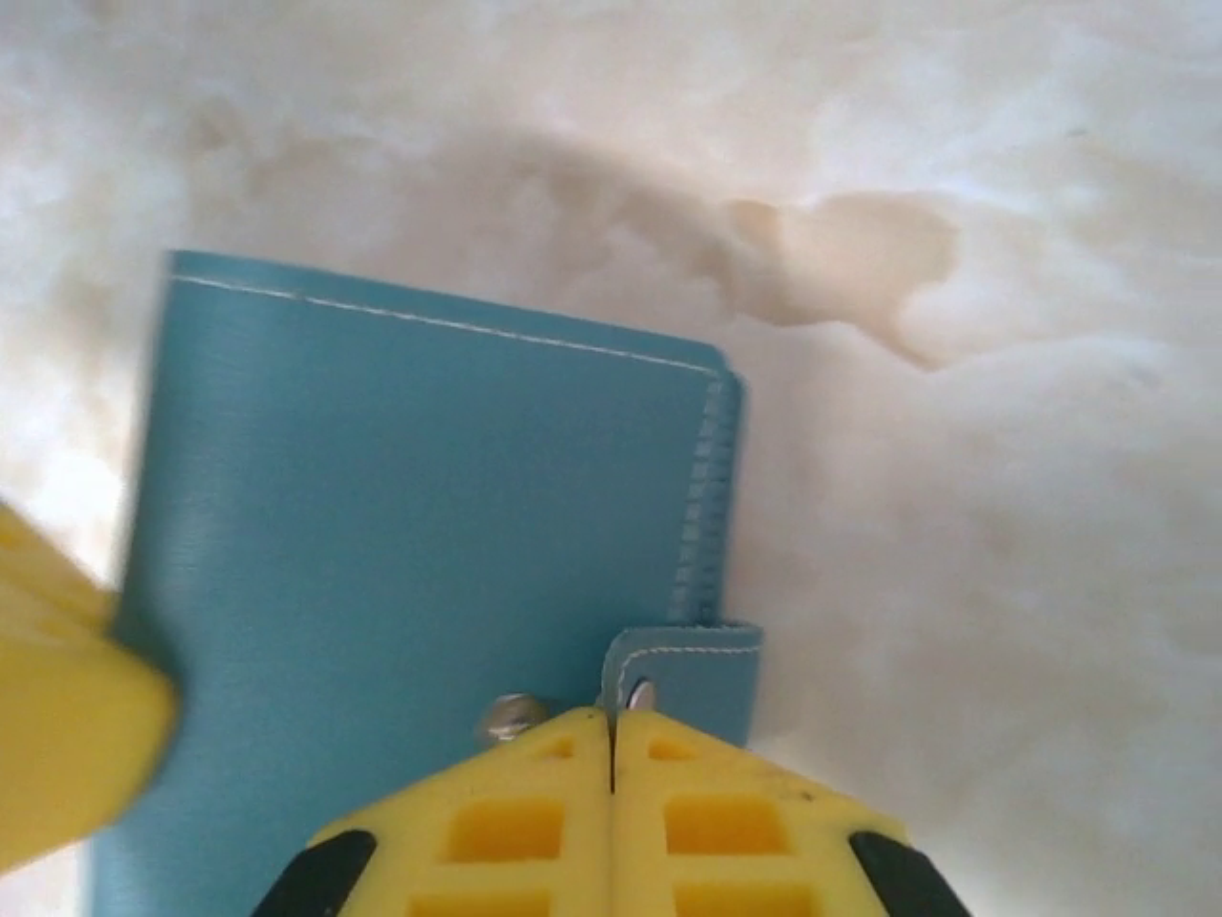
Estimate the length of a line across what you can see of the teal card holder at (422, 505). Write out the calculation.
Real size ≈ 8.7 cm
Edges: (123, 582), (758, 641)
Size in the image = sqrt((758 - 123)^2 + (641 - 582)^2) = 638 px
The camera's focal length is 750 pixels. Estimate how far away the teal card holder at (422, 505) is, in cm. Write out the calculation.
Depth = focal length * real size / size in the image = 750 * 8.7 / 638 = 10.2 cm
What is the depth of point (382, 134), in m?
0.161
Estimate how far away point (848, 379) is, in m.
0.128
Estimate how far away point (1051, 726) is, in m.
0.115
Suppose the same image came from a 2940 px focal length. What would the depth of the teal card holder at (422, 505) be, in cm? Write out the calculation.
Depth = focal length * real size / size in the image = 2940 * 8.7 / 638 = 40.1 cm
